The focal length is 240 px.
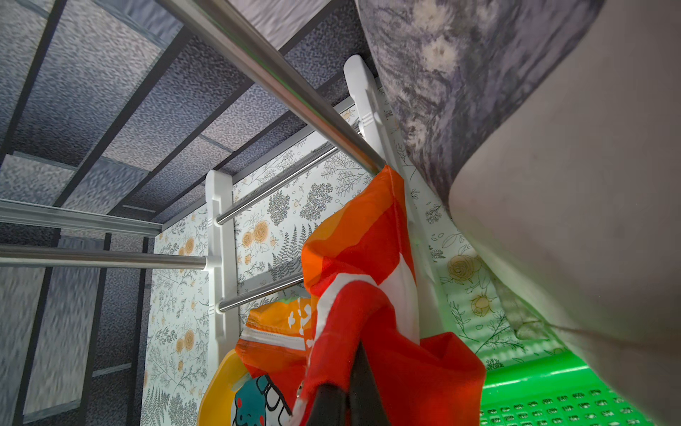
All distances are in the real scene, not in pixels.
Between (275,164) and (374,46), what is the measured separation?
0.329 metres

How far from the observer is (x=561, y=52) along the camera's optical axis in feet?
0.245

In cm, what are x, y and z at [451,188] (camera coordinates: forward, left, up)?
(13.7, -6.2, 1.4)

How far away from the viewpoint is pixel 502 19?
4.57 inches

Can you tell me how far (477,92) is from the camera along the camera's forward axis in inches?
5.02

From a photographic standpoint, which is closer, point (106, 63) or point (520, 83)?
point (520, 83)

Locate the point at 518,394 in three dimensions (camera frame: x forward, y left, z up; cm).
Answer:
(15.5, -11.4, -10.9)

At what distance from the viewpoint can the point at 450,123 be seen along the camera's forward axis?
0.152 meters

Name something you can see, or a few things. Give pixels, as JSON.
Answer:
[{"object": "jackets", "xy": [350, 306]}]

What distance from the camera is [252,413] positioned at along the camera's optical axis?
27.5 centimetres

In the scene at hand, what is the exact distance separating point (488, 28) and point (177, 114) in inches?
18.29

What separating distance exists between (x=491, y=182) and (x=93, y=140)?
609 mm

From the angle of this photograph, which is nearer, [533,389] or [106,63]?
[533,389]

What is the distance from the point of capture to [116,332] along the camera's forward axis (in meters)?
0.611

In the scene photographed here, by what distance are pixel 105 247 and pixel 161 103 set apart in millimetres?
506

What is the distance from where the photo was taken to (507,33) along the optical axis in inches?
4.31

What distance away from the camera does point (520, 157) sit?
0.292ft
